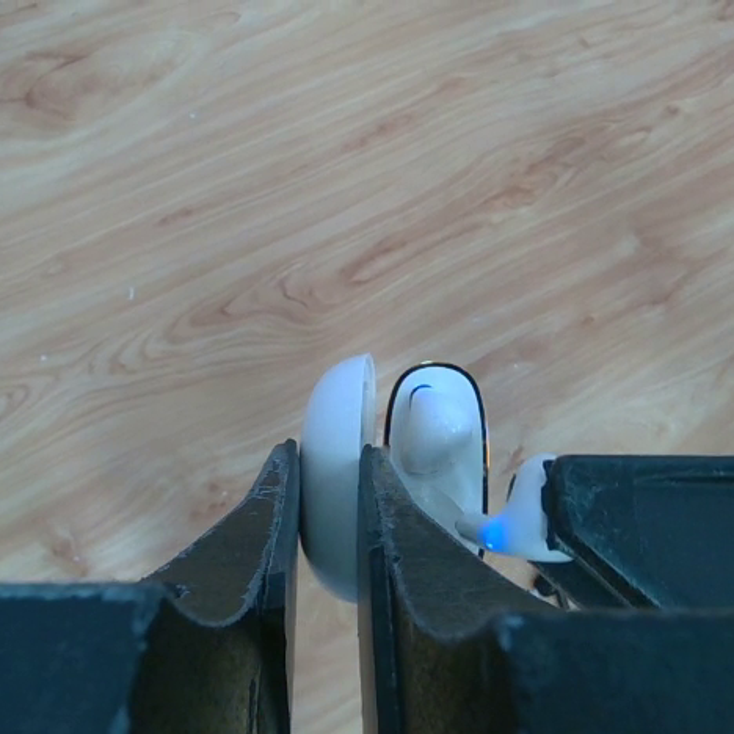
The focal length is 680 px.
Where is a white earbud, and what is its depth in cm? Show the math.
Location: (439, 422)
Opposite edges: (412, 475), (451, 397)
Apparent span = √((451 - 412)² + (475 - 397)²) = 87 px
Actual span ≈ 1.9 cm
Distance from the camera = focal length × actual span / apparent span = 680 × 1.9 / 87 = 14.9 cm
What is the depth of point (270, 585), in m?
0.079
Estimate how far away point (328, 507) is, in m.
0.133
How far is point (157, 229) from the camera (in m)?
0.427
